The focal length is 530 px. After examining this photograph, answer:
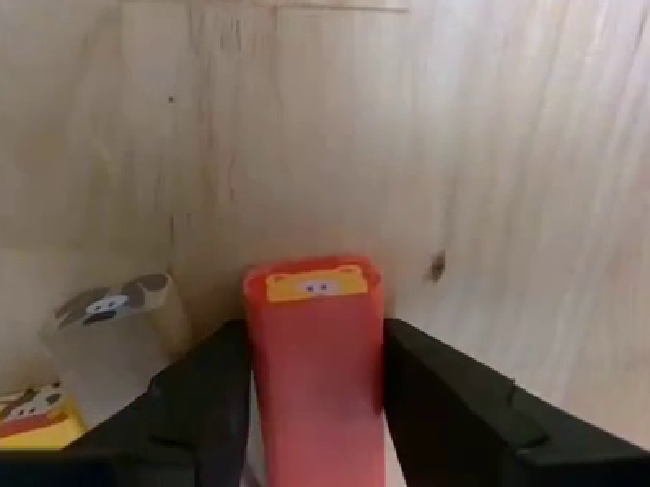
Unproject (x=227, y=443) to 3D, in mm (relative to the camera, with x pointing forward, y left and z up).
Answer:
(74, 14, -29)

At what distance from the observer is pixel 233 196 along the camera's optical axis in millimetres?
92

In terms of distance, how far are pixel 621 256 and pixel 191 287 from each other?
0.082 meters

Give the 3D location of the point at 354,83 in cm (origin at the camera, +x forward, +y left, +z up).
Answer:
(8.8, -0.5, 2.6)

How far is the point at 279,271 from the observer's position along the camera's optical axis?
9.5 cm

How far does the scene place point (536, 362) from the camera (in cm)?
11.3

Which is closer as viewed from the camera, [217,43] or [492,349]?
[217,43]

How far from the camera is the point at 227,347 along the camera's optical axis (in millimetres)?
87

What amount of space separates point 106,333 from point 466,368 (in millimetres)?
58

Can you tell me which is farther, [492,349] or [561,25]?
[492,349]

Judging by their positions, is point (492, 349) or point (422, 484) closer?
point (422, 484)

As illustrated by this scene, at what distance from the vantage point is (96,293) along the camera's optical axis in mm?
93

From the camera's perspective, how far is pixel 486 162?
0.316ft

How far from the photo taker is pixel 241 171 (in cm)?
9.1

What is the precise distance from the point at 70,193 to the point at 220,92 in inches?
1.25

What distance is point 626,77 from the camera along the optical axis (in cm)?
9.4

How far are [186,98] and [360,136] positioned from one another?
0.099ft

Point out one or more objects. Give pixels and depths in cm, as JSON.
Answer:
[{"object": "red block", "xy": [315, 380], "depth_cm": 9.1}]
